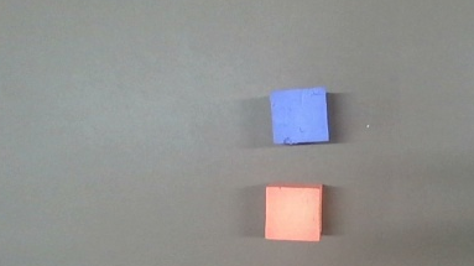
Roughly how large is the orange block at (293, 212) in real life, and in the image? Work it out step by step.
Real size ≈ 6.2 cm
Opposite edges: (293, 239), (294, 184)
Size in the image = √((294 - 293)² + (239 - 184)²) = 55 px
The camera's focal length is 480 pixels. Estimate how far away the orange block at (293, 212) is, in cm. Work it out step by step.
Distance = focal length · real size / size in the image = 480 · 6.2 / 55 = 54.1 cm
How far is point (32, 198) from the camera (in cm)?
61.3
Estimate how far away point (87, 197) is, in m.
0.610
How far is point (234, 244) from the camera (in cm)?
61.0
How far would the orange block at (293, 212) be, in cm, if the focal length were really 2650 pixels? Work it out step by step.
Distance = focal length · real size / size in the image = 2650 · 6.2 / 55 = 298.7 cm
